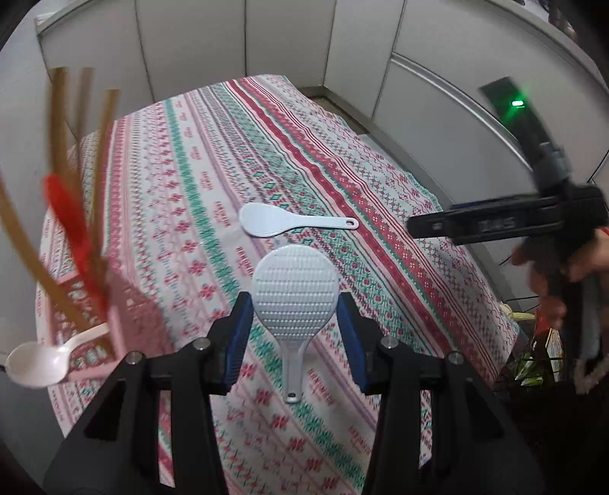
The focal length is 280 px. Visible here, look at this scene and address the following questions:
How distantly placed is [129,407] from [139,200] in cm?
30.7

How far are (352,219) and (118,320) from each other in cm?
25.1

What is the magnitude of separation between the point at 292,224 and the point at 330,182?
3.44 inches

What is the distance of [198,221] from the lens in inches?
10.21

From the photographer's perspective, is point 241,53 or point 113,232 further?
point 241,53

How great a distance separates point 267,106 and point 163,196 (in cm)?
27.0

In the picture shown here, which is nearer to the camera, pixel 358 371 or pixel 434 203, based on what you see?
pixel 358 371

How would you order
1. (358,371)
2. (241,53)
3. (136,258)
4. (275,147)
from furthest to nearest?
(241,53) > (275,147) > (136,258) > (358,371)

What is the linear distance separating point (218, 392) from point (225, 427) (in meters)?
0.157

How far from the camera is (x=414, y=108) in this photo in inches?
24.15

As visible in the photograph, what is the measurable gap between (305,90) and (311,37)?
28.4cm

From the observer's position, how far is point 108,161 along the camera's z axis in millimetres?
316

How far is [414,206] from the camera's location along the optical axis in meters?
0.298

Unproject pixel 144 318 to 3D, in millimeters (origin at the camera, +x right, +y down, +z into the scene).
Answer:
(-115, 60, 150)

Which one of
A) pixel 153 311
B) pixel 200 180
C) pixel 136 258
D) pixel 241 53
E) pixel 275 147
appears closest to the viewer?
pixel 153 311

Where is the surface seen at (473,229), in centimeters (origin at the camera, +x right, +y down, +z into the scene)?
(11.4, -0.7, 11.7)

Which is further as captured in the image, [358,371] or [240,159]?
[240,159]

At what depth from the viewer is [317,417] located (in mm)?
165

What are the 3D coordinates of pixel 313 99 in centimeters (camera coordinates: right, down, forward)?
(10.3, -70.7, 103.1)

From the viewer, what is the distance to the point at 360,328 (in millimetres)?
79

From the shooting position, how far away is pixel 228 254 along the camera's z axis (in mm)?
241

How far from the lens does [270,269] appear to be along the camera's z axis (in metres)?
0.112

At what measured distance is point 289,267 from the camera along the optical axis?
0.366ft
